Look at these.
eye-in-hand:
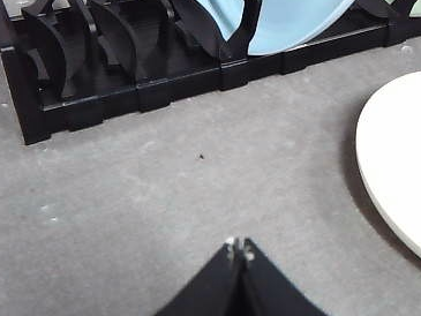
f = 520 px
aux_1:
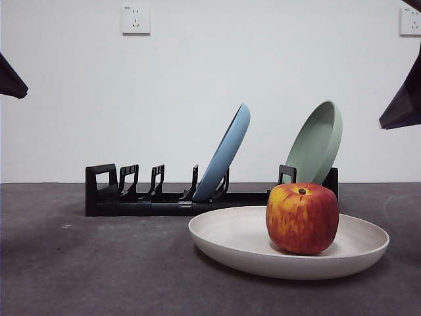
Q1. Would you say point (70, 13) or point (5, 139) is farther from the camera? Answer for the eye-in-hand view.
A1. Point (70, 13).

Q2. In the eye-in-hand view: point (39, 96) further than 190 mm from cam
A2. Yes.

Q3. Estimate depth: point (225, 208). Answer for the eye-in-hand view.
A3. 337 mm.

